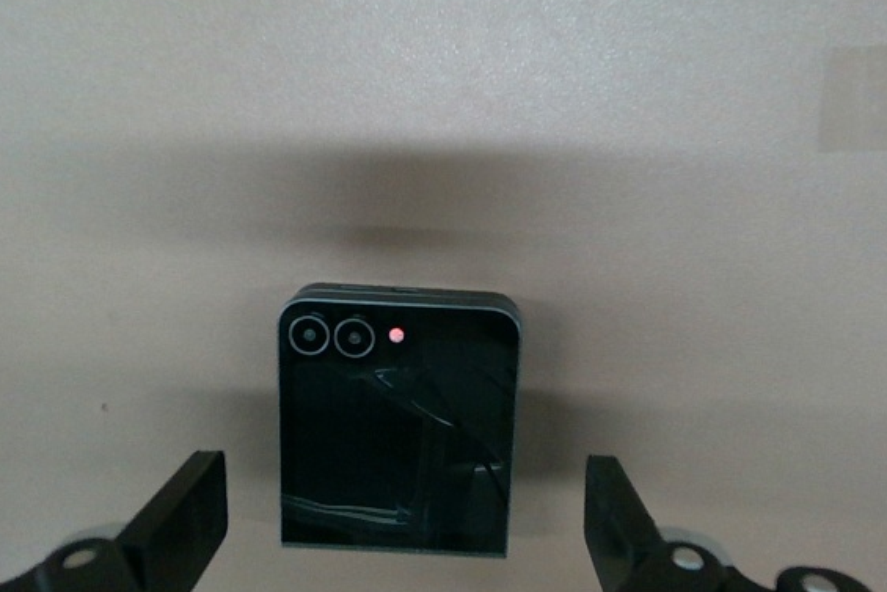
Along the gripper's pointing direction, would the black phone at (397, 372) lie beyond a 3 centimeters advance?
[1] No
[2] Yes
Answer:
[1] No
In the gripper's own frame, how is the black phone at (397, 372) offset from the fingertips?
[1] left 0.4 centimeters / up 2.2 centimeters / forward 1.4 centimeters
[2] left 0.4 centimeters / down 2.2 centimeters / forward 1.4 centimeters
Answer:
[1] left 0.4 centimeters / up 2.2 centimeters / forward 1.4 centimeters
